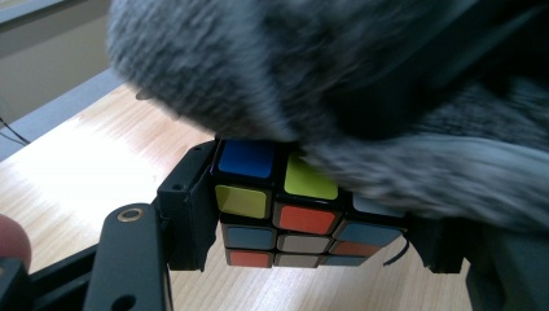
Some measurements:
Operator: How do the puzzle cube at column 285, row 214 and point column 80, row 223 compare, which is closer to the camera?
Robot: the puzzle cube at column 285, row 214
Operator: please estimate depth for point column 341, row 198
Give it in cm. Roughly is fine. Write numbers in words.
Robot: eight centimetres
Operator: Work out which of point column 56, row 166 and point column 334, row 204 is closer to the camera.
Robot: point column 334, row 204
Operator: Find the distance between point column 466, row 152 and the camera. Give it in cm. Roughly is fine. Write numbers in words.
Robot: six centimetres
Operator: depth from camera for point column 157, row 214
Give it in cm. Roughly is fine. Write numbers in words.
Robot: seven centimetres
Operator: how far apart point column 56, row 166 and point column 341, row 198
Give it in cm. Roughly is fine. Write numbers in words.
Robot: thirty-nine centimetres
